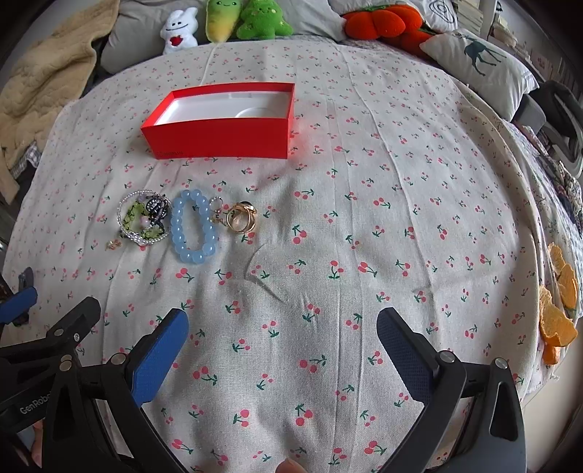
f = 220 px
closest between the small gold earring at (113, 243) and the surface at (340, 303):
The surface at (340, 303).
closest between the surface at (116, 302) and the open red box at (222, 131):
The surface at (116, 302).
closest between the surface at (188, 174) and the surface at (130, 105):
The surface at (188, 174).
closest between the surface at (400, 366) and the surface at (123, 120):
The surface at (400, 366).
